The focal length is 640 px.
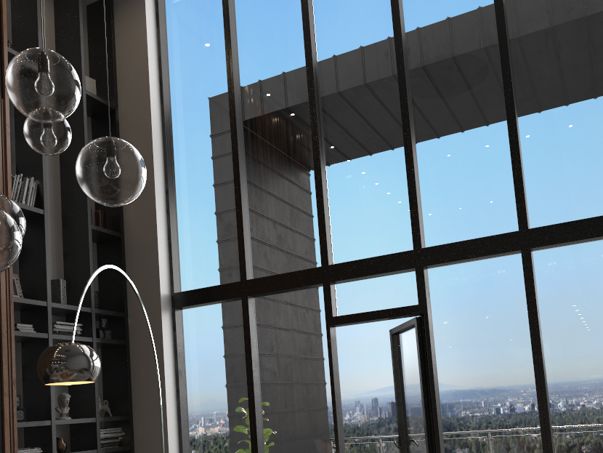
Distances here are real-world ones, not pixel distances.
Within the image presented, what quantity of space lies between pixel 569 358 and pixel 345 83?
315 cm

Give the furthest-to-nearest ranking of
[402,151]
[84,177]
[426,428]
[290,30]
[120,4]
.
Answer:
[120,4]
[290,30]
[402,151]
[426,428]
[84,177]

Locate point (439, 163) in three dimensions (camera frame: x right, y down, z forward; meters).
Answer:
(1.17, -0.52, 5.54)

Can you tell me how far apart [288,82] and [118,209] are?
83.4 inches

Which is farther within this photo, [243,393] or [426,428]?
[243,393]

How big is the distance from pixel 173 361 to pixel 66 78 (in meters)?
4.51

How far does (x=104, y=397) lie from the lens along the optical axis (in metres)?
6.28

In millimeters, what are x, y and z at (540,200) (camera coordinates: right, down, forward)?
(1881, -201, 5081)

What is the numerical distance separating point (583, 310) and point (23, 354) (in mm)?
4690

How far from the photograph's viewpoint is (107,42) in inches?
284

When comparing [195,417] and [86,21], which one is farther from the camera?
[86,21]

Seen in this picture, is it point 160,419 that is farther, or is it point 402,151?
point 402,151

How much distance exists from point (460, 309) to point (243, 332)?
210 cm

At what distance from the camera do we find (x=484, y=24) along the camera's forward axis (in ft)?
18.5

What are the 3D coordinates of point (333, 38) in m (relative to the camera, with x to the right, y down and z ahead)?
(0.30, -1.69, 6.30)

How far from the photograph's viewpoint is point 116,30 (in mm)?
7245

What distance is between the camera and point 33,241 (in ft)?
18.9

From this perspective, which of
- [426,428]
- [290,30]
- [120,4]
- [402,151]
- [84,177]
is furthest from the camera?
[120,4]

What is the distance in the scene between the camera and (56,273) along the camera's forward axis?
242 inches

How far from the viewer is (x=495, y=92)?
5.46 m

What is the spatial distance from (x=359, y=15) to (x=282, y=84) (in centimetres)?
93

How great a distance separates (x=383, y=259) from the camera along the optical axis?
5456 mm

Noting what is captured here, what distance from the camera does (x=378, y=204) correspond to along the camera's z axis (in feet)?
18.8
